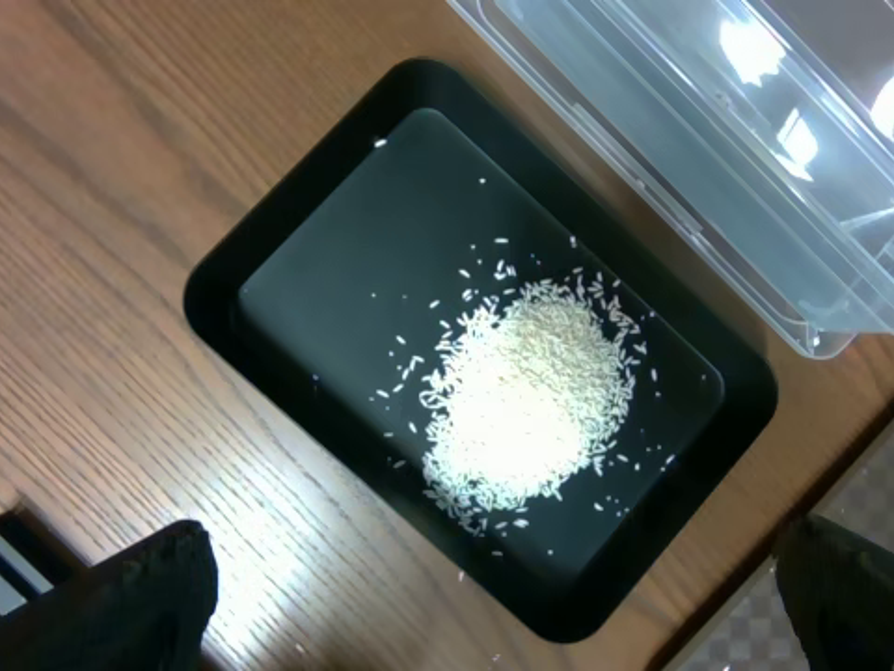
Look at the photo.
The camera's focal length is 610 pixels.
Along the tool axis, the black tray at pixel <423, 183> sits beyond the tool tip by 28 centimeters.
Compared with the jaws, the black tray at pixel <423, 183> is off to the left.
